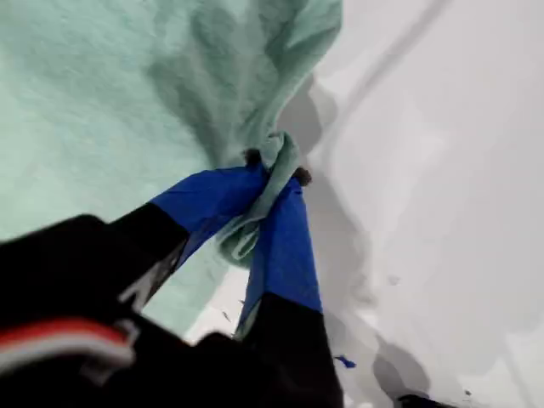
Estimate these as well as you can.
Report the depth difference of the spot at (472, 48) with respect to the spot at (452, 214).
-4.0 centimetres
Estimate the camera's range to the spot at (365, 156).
19.4 centimetres
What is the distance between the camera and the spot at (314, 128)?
19.2 centimetres
